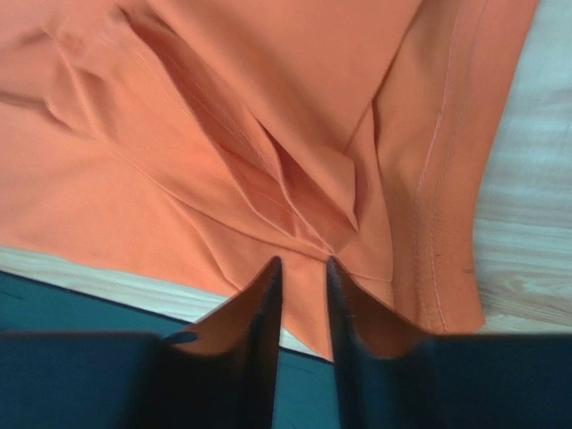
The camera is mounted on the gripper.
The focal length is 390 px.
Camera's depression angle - 61°
